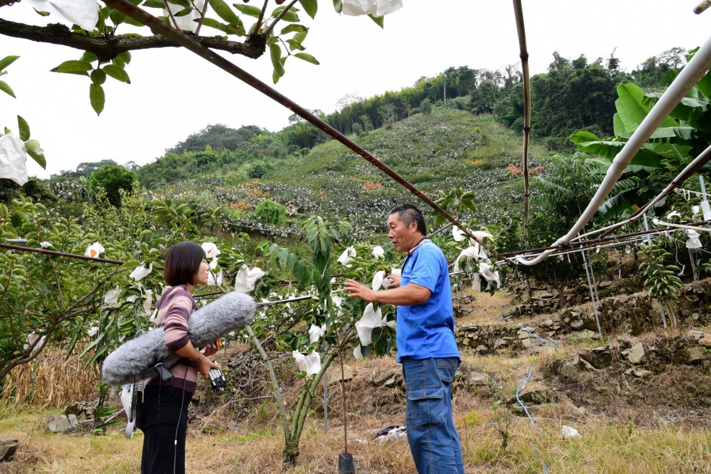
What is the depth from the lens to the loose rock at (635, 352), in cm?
418.0
